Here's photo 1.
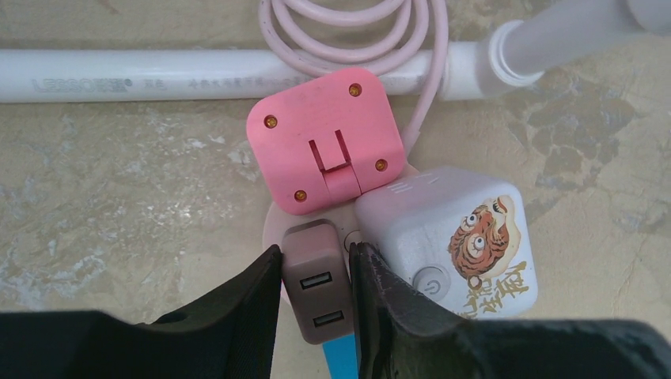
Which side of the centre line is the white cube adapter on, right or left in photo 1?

right

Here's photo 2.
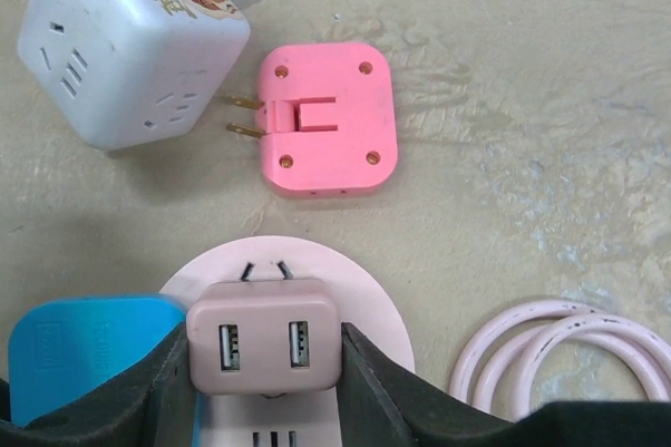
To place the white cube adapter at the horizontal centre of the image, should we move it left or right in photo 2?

right

